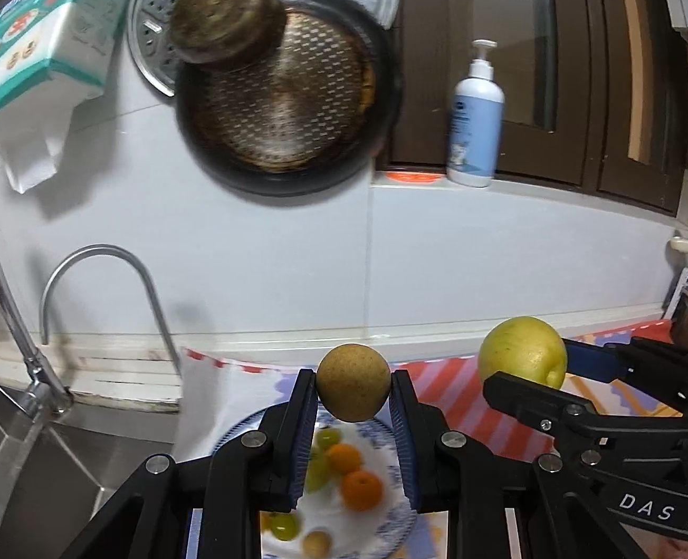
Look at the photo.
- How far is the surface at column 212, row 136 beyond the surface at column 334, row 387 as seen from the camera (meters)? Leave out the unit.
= 0.155
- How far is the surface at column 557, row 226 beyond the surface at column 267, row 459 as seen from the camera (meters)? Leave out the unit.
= 0.304
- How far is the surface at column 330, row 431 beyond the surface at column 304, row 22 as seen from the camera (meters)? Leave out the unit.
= 0.100
